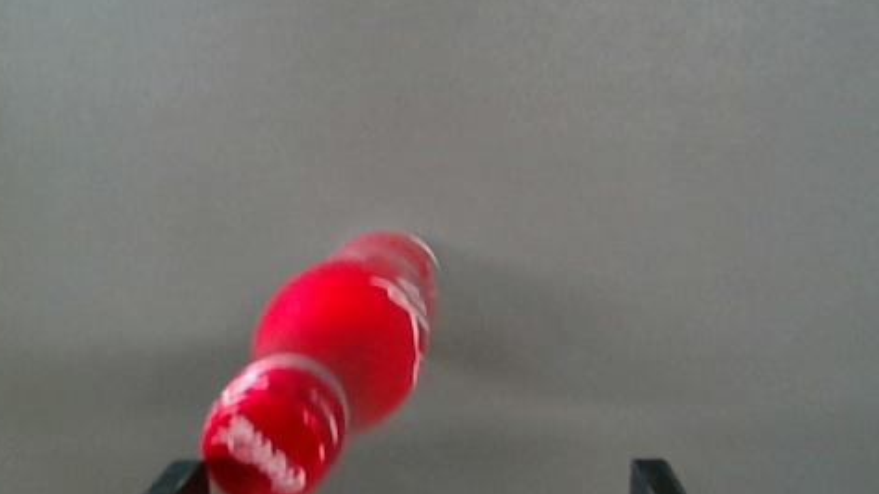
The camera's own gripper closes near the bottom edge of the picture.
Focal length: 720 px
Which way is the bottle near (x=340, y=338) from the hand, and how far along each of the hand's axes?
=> 0.8 inches left, 0.9 inches up, 1.0 inches forward
